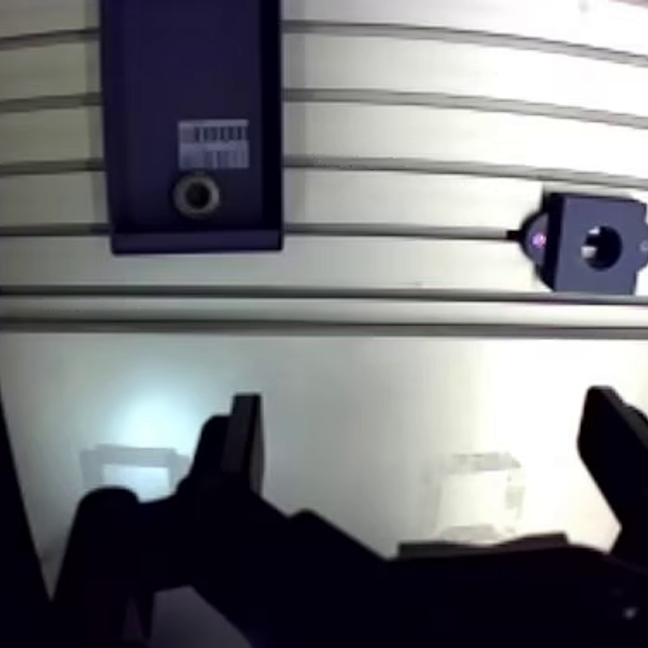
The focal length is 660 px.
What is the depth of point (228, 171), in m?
0.47
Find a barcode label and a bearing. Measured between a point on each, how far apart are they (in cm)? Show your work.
Barcode label: pixel (212, 143), depth: about 45.8 cm
Bearing: pixel (197, 195), depth: about 46.8 cm
Offset in the image plane: about 3.8 cm
Depth offset = 46.8 - 45.8 = 1.0 cm
Distance = sqrt(offset in the image plane^2 + depth offset^2) = sqrt(3.8^2 + 1.0^2) = 3.9 cm
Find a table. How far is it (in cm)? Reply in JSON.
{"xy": [443, 105], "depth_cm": 46.0}
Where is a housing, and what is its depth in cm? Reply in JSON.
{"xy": [621, 259], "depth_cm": 47.3}
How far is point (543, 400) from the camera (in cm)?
53.4
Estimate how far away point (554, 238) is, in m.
0.47
